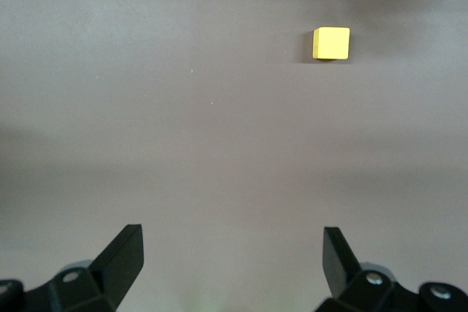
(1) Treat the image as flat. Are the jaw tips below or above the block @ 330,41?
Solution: In the image, the jaw tips are below the block @ 330,41.
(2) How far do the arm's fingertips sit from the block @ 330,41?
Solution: Looks like 15.8 inches.
